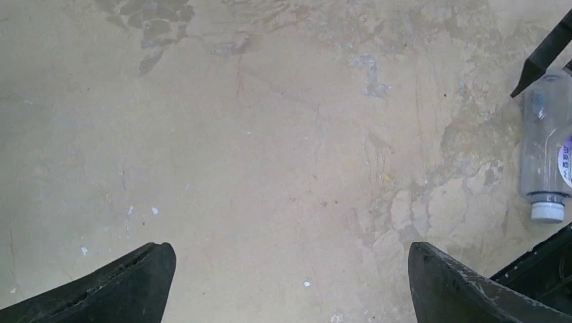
Is it the spot at column 201, row 316 or the spot at column 358, row 21 that's farther from the camera?
=> spot at column 358, row 21
Find the depth of the spot at column 301, row 114. In centimeters, please. Number only.
=> 46.4
the depth at the spot at column 209, row 75 (centimeters)? Number only.
=> 45.7
Let me know the depth of the spot at column 200, row 171. In centimeters, please. Number only.
=> 43.1
The spot at column 501, row 106 and the spot at column 100, row 152: which is further from the camera?
=> spot at column 501, row 106
